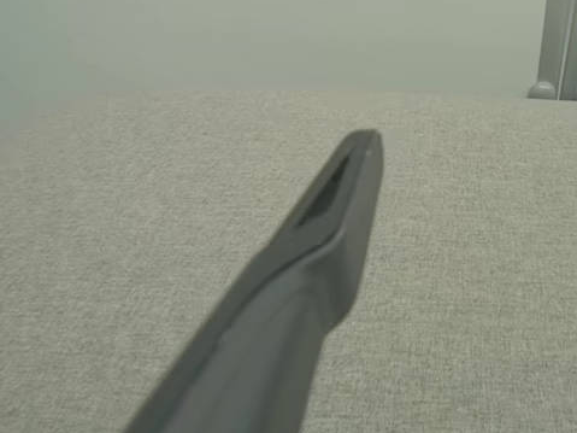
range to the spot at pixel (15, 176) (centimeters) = 42
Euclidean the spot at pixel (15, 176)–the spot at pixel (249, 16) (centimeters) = 44
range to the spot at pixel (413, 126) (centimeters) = 41
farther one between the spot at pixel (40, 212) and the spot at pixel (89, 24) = spot at pixel (89, 24)
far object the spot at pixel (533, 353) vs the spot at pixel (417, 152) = spot at pixel (417, 152)
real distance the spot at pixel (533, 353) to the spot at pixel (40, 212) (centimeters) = 28
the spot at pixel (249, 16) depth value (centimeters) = 77
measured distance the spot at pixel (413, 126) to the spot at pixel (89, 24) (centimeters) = 57
